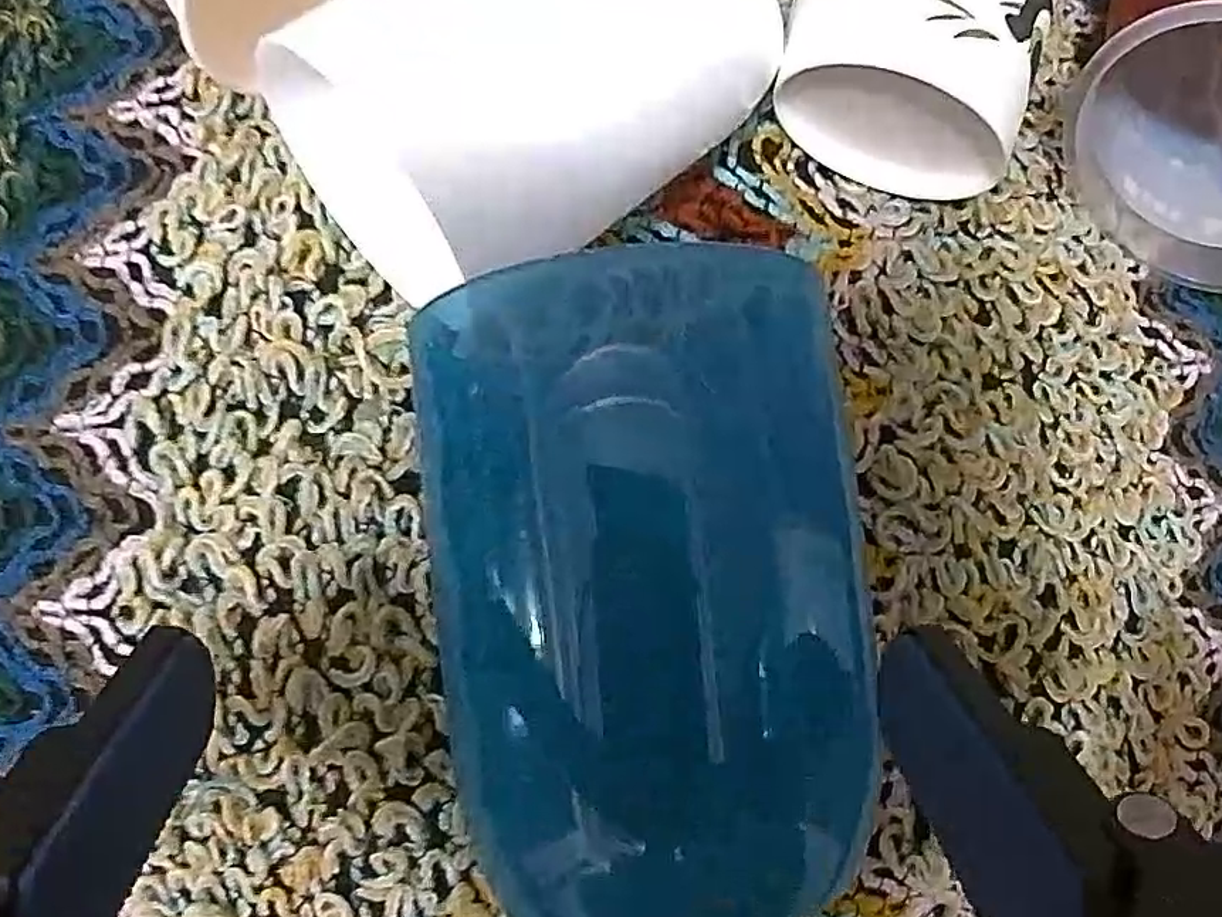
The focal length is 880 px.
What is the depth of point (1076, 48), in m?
0.211
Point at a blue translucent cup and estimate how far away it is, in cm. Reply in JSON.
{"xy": [642, 518], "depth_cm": 11.9}
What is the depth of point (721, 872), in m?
0.108
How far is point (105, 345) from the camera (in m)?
0.172
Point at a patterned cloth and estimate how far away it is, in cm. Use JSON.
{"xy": [10, 358], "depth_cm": 16.9}
